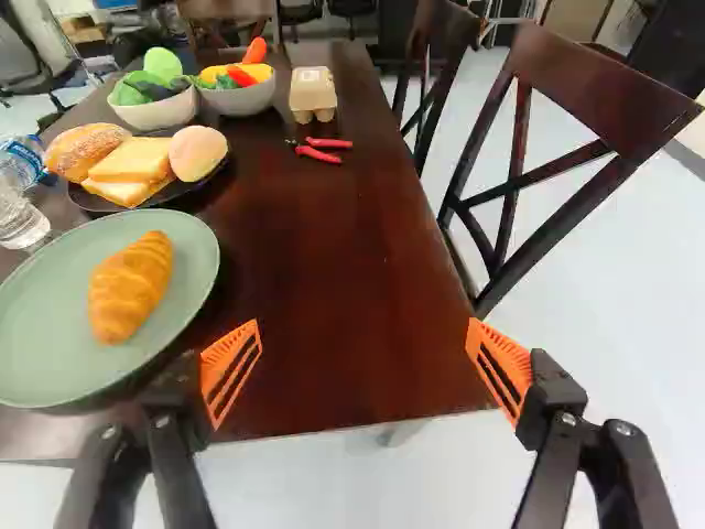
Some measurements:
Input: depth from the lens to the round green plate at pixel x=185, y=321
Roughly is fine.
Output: About 255 millimetres
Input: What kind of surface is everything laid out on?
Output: The things are laid out on a dark reddish-brown table with a smooth, slightly shiny top.
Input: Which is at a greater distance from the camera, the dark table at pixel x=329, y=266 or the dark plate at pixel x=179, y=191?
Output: The dark plate
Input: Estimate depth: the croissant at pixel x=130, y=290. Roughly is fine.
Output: About 256 millimetres
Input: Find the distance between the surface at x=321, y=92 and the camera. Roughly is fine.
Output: About 494 millimetres
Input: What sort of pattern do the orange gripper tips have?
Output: They have a row of slots separated by thin ribs.
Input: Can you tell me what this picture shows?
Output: A two-fingered gripper with orange tips is held over the edge of a dark table set with a croissant on a green plate, other bread, bowls of colorful produce, a small carton and a red-handled tool, with wooden chairs alongside.
